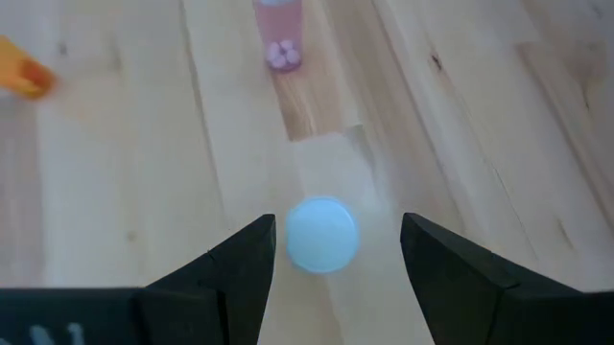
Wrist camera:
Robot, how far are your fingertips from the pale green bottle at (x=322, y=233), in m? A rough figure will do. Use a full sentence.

From the end effector fingertips to the pale green bottle at (x=322, y=233) it is 0.01 m.

